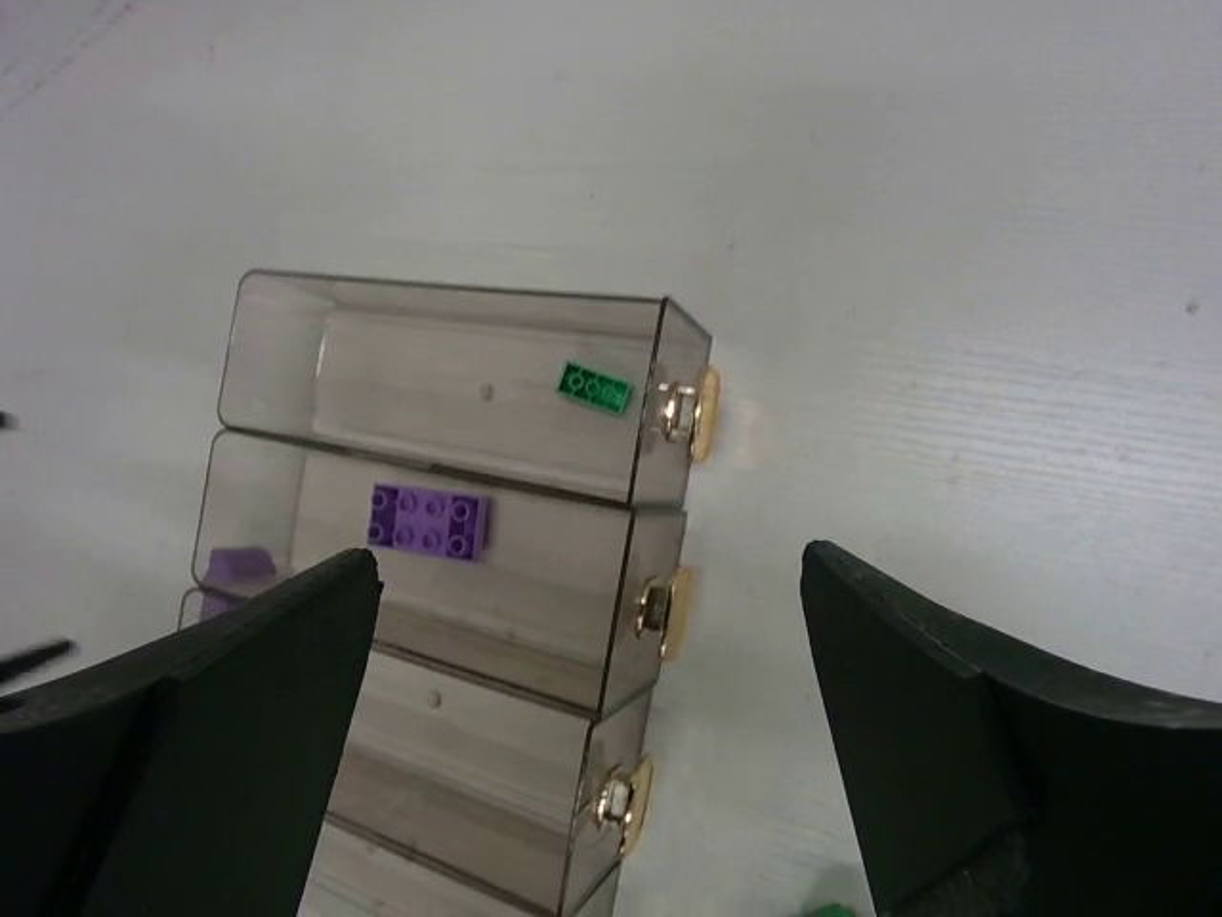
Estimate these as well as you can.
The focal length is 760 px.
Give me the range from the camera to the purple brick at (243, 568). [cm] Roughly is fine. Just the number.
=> 39
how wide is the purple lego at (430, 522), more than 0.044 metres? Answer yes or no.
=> no
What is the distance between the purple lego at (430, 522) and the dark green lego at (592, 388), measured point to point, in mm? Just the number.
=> 102
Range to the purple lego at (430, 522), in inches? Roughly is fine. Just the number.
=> 14
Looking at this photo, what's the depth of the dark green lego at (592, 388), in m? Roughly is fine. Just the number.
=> 0.34
